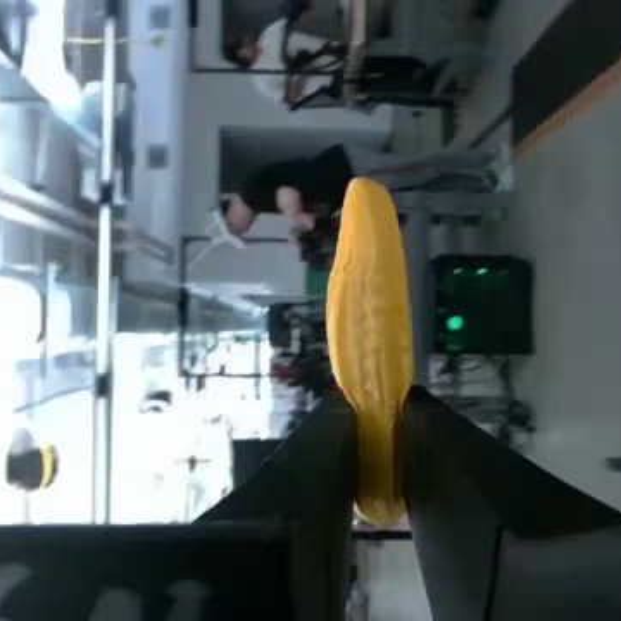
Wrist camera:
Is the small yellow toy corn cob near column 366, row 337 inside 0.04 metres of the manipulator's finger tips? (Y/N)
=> Y
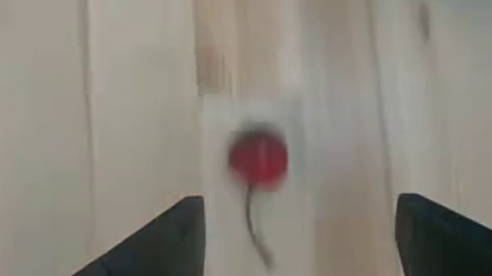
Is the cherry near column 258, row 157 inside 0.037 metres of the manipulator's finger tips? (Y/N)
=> N
